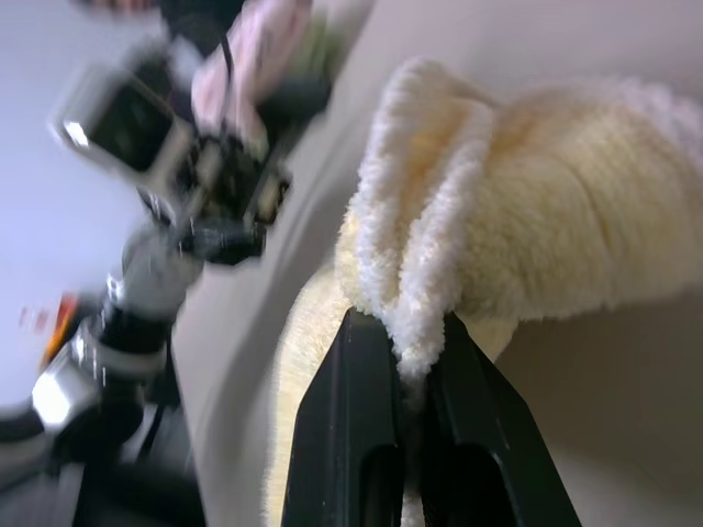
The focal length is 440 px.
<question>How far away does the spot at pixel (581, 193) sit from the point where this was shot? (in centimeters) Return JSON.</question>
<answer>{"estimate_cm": 7.5}</answer>
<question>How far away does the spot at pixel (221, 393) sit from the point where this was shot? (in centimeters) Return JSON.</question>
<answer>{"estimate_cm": 36.0}</answer>
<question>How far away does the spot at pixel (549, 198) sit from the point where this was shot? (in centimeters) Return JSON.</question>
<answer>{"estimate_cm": 7.4}</answer>
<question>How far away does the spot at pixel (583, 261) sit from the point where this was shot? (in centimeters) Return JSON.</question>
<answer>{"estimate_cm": 7.3}</answer>
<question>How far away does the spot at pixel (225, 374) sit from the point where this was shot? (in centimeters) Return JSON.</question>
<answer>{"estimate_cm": 36.5}</answer>
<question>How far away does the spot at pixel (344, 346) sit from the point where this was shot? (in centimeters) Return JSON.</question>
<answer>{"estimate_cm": 6.7}</answer>
